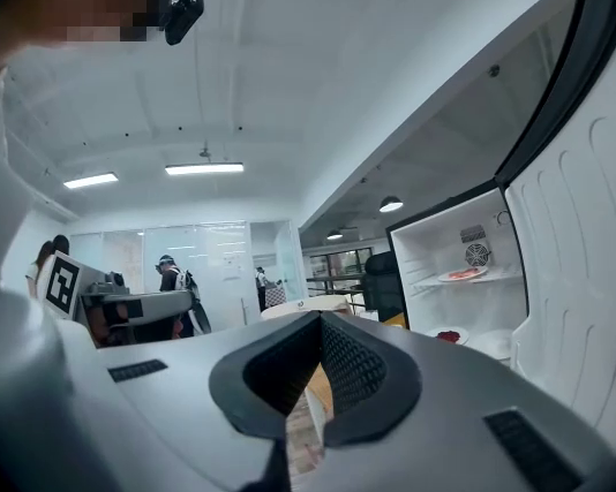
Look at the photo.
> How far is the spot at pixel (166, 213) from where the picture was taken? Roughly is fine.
about 299 cm
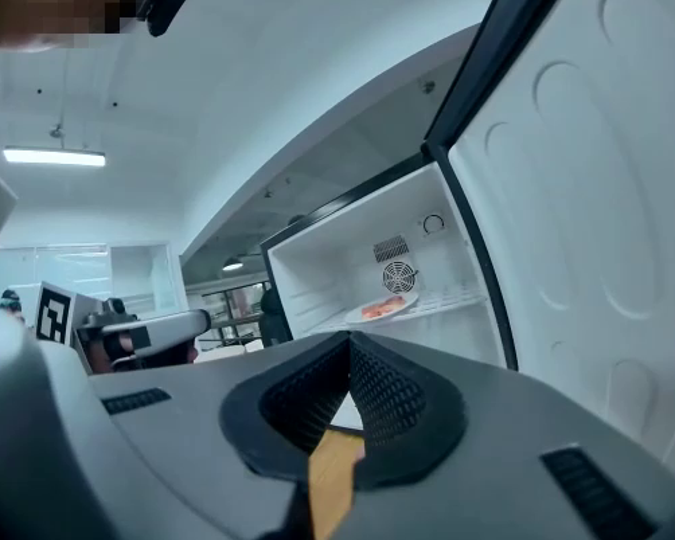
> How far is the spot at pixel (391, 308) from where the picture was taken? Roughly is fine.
about 36 cm
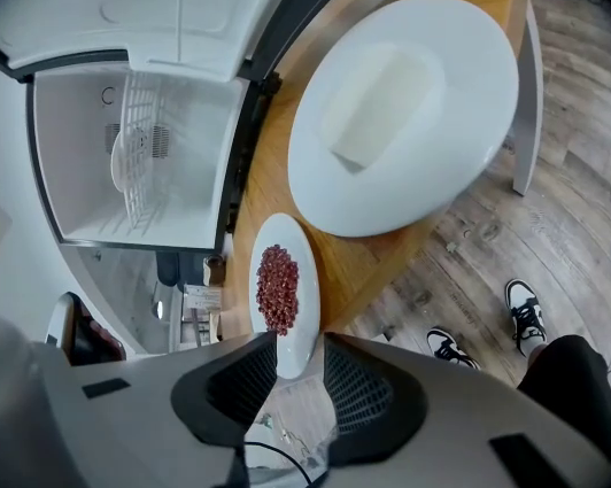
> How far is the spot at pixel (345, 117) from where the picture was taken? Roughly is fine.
about 7 cm
